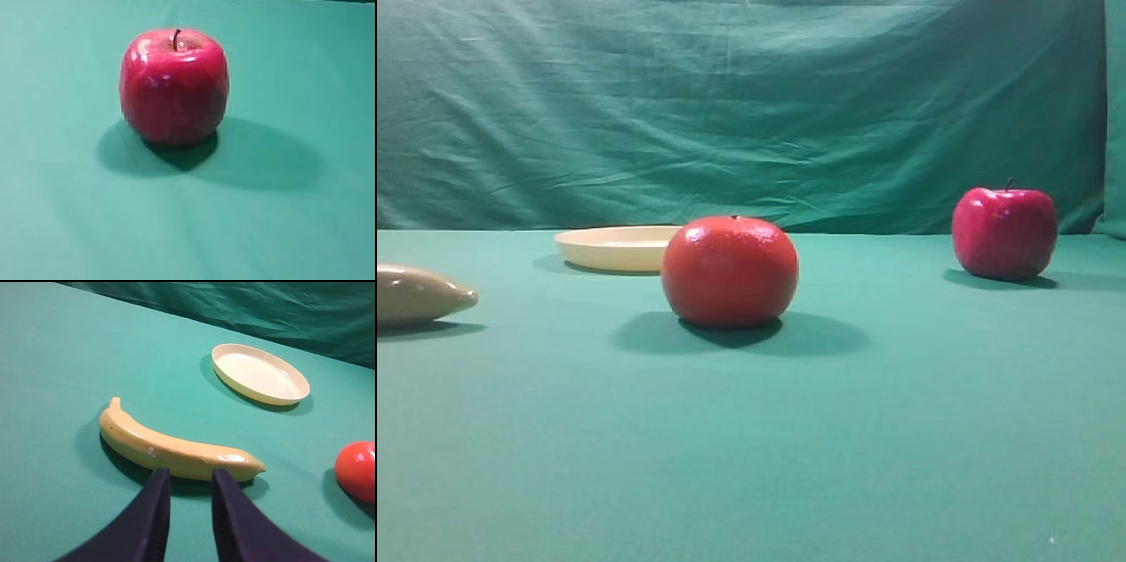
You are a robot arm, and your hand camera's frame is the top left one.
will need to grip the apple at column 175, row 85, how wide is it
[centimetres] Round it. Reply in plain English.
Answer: Maybe 7 centimeters.
